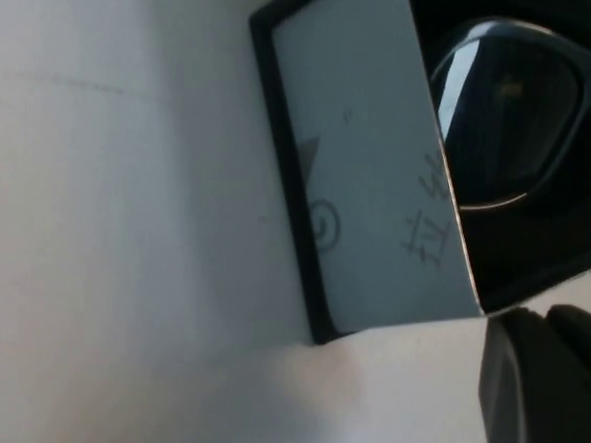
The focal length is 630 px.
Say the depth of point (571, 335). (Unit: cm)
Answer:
9.8
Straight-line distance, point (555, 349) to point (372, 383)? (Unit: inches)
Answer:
3.0
